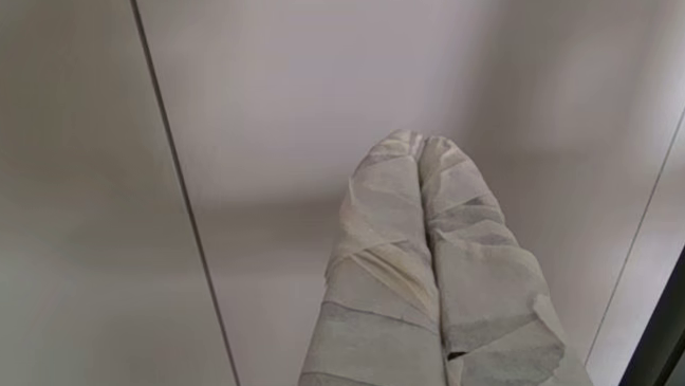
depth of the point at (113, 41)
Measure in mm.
The depth is 511 mm.
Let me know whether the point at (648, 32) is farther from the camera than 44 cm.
yes
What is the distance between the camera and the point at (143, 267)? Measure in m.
About 0.695 m.
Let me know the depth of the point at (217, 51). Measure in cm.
The camera is 53.0 cm from the point at (217, 51).
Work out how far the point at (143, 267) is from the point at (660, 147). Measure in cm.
Somewhere around 52.3 cm.
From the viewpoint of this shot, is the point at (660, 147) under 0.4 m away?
no
